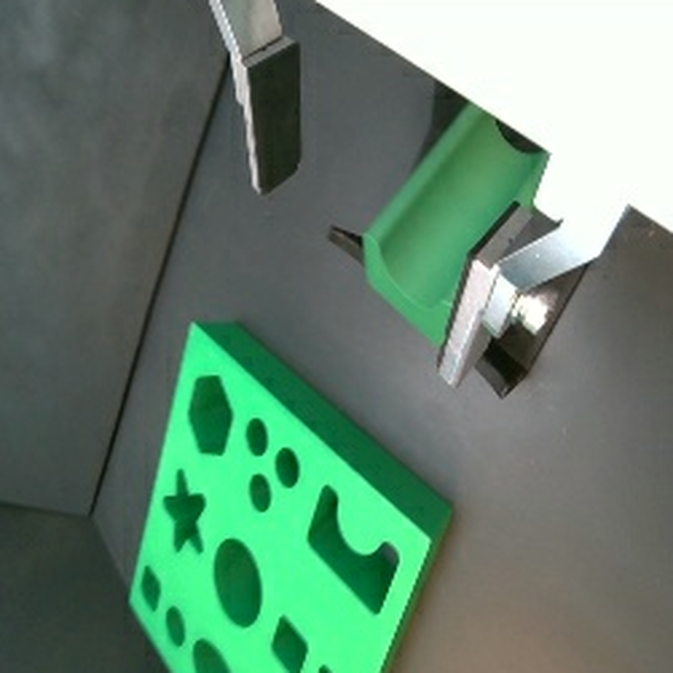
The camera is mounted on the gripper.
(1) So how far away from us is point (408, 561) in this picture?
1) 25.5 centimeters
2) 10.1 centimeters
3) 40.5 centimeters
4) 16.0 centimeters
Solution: 1)
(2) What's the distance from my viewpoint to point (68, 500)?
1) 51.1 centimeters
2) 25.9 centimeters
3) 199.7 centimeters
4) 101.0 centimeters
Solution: 1)
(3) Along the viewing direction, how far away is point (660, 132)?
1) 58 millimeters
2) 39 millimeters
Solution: 1)
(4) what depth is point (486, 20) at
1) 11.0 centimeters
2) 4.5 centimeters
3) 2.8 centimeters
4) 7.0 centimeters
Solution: 4)
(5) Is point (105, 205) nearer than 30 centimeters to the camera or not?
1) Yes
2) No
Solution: 2)
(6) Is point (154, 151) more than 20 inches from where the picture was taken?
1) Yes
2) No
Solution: 2)
